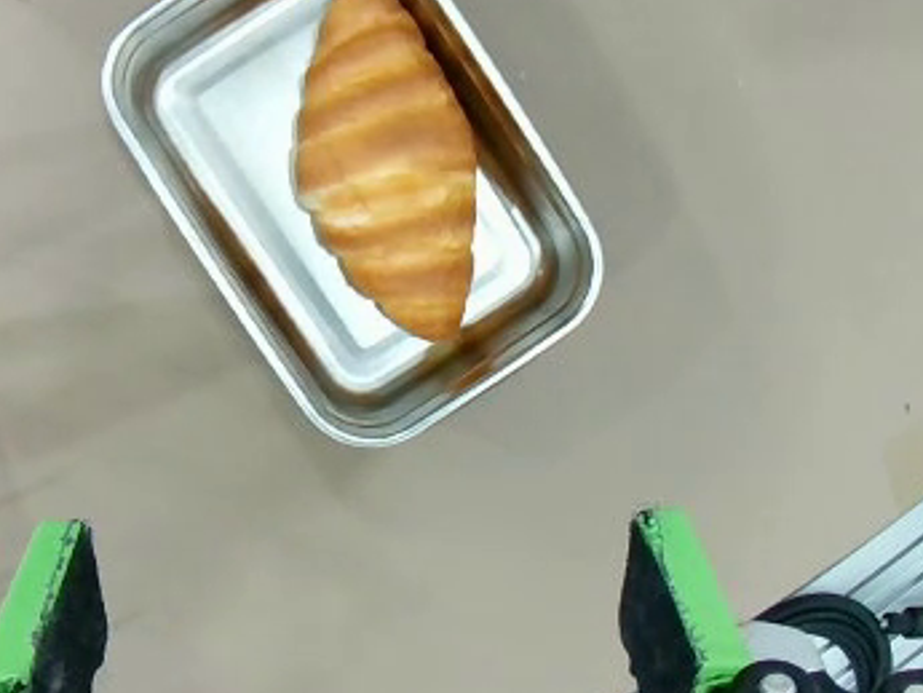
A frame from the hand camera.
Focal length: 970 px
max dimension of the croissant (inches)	4.7
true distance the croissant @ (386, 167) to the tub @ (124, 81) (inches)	4.2
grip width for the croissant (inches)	2.8
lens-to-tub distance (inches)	14.4
